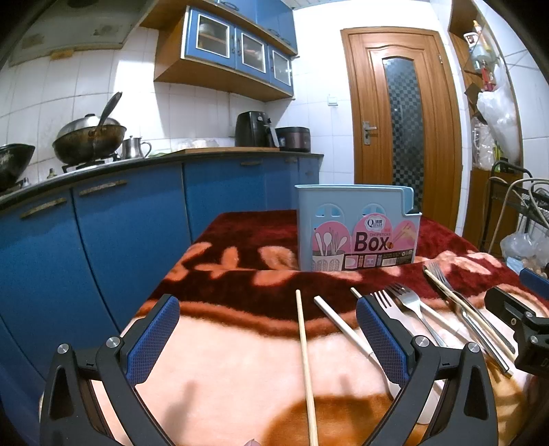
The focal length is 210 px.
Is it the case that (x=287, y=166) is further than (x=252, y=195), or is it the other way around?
(x=287, y=166)

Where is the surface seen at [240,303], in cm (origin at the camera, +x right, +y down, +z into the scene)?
(-3.1, 7.3, 21.7)

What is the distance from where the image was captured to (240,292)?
0.769 ft

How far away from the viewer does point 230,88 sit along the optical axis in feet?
4.092

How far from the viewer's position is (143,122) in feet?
2.911

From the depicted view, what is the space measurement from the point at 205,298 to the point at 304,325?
0.378 ft

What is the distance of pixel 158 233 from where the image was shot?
0.620 m

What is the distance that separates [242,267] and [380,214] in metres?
0.214

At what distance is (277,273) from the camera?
268mm

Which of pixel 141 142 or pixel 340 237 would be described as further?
pixel 141 142

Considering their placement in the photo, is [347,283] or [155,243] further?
[155,243]

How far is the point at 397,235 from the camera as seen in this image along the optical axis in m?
0.259

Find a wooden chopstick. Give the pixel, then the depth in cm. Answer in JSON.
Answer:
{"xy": [305, 360], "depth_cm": 14.3}

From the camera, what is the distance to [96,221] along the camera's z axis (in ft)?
1.428

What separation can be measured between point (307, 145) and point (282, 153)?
1.731ft

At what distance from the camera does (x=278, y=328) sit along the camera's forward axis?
0.180 m

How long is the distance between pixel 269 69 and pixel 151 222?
4.458 feet

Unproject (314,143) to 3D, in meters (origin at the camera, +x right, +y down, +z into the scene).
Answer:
(0.369, -0.746, 1.598)
